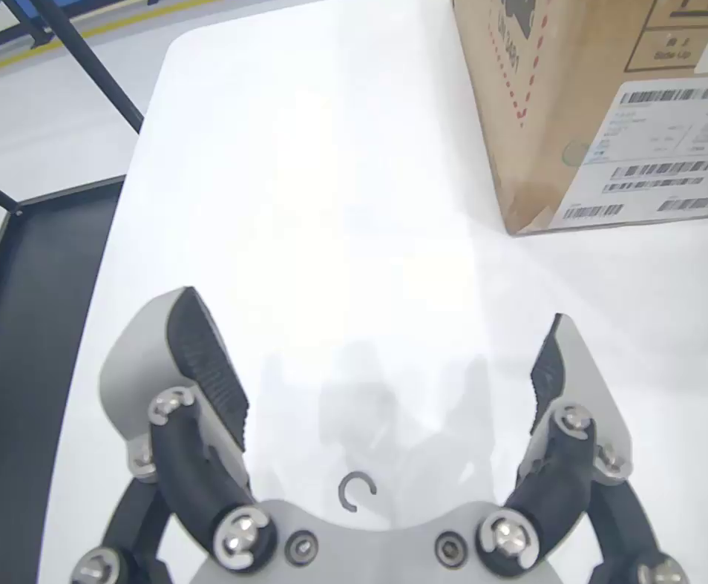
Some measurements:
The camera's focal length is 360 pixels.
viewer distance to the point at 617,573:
6.3 centimeters
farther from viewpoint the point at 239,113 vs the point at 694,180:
the point at 239,113
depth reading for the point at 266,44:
36.5 centimeters
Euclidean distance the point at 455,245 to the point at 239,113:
23.3 centimeters
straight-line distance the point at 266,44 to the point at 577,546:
46.9 centimeters
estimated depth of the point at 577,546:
14.2 centimeters
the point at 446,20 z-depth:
33.4 centimeters
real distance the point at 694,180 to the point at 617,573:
20.3 centimeters
